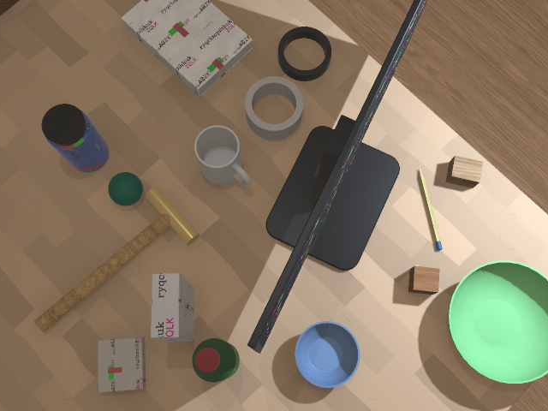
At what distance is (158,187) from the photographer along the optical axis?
1.087 meters

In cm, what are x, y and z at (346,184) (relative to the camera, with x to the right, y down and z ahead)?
(12.4, -3.6, 108.0)

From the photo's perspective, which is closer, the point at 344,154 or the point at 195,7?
the point at 344,154

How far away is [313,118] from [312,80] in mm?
72

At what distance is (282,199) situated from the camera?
1.073m

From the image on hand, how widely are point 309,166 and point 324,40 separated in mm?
234

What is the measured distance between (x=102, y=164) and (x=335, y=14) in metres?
1.256

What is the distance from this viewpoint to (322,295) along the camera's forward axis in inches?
41.10

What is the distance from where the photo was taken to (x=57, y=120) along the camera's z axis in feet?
3.146

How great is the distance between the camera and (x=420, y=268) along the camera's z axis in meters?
1.018

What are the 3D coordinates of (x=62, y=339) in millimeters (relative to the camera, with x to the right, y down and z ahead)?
(-342, 216, 1025)

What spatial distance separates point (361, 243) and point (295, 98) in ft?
0.885

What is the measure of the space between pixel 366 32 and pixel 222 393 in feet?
4.694

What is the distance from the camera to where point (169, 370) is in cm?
101.4

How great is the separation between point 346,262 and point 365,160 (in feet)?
0.596

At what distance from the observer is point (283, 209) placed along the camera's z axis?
1069mm

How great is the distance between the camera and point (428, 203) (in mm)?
1074

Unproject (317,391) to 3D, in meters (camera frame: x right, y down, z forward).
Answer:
(0.069, 0.297, 1.007)

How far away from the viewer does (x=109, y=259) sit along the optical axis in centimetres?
103.3
